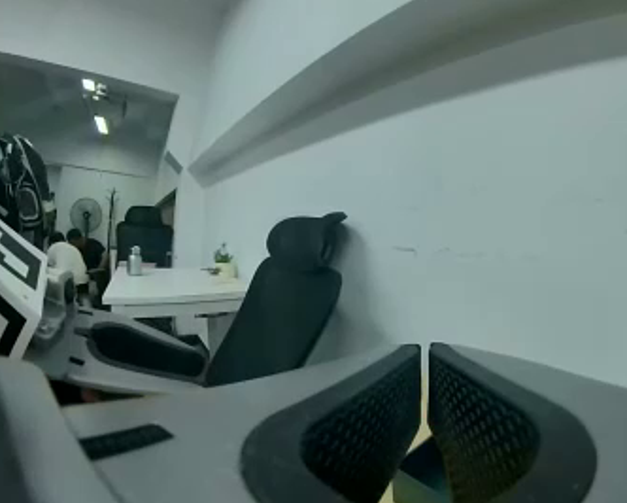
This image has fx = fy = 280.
Check if the point at (246, 337) is closer to camera than the point at (478, 413). Return a boolean. false
If you stretched a string from the point at (484, 260) straight to the point at (580, 150), how long would it be? 267 mm
I'd like the distance from the camera to the point at (478, 174). 466 mm
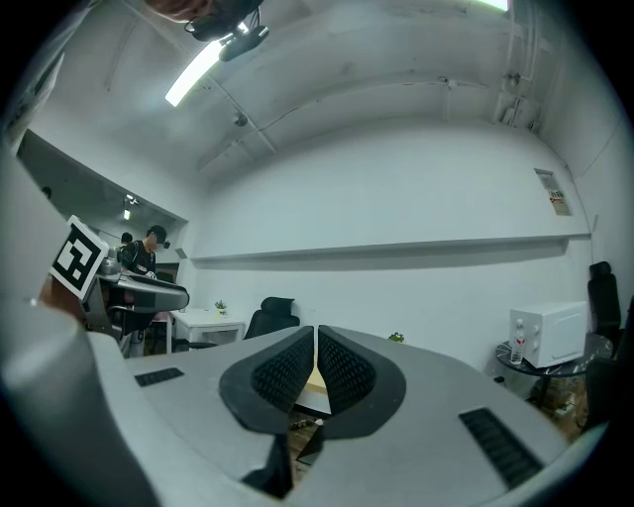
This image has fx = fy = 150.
Check if the point at (278, 356) is closer to camera than the point at (365, 318). Return a boolean. true
If you stretched a string from the point at (278, 356) straight to the point at (365, 318), how long would it be? 1149 mm
I'd like the distance from the camera to the point at (432, 206). 929 mm
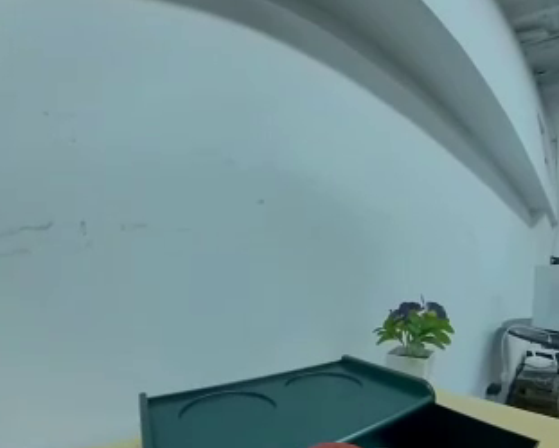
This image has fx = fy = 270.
Check if the point at (331, 161) is closer to camera than the point at (135, 112). Return a boolean. false
If you stretched a string from the point at (500, 358) straight to the point at (331, 161), how long would it be? 1304 mm
I'd like the distance from the camera to the point at (265, 371). 353 mm
